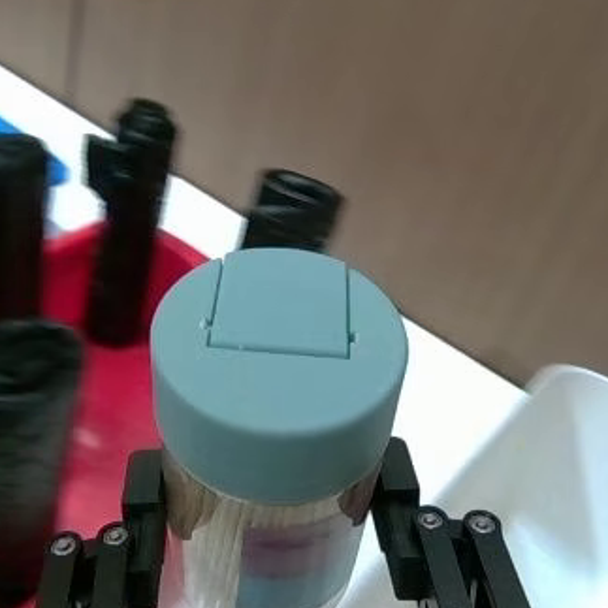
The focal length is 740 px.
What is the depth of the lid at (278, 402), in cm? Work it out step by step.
Actual size ~ 4.7 cm
Opposite edges: (278, 249), (278, 503)
Size in pixels = 503 - 249 = 254 px
Distance from the camera = focal length * actual size / size in pixels = 740 * 4.7 / 254 = 13.7 cm
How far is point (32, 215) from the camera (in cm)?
34.9
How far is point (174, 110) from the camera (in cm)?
66.0
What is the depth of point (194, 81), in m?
0.634
